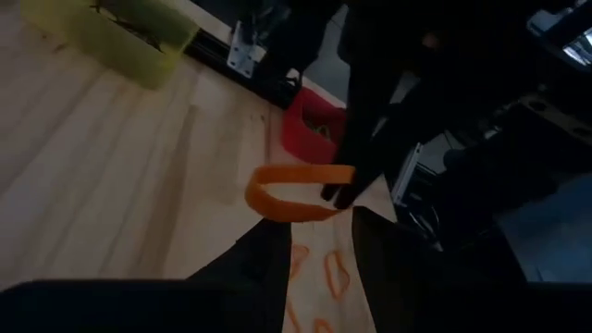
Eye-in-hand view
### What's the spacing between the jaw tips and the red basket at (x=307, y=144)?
41.8 centimetres

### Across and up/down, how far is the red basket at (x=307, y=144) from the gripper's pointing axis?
0.5 centimetres to the right and 8.3 centimetres down

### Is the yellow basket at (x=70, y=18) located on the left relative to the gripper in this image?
yes

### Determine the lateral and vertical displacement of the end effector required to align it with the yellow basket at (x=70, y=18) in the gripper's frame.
28.4 centimetres to the left and 10.4 centimetres up

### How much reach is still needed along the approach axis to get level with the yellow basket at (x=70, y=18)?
29.7 centimetres

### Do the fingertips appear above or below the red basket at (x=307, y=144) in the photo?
below

